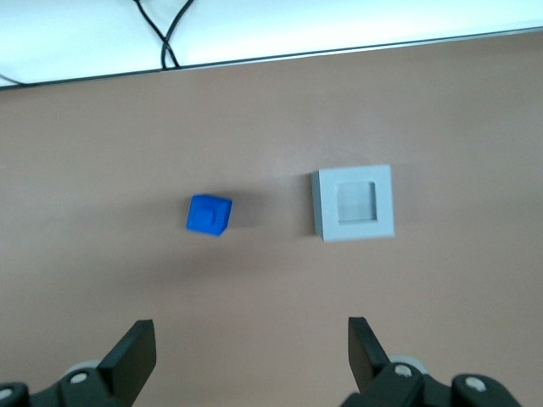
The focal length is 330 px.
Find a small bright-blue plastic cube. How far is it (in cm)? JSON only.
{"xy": [209, 211], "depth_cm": 43.2}
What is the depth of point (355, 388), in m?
0.489
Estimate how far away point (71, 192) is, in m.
0.483
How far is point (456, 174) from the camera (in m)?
0.490
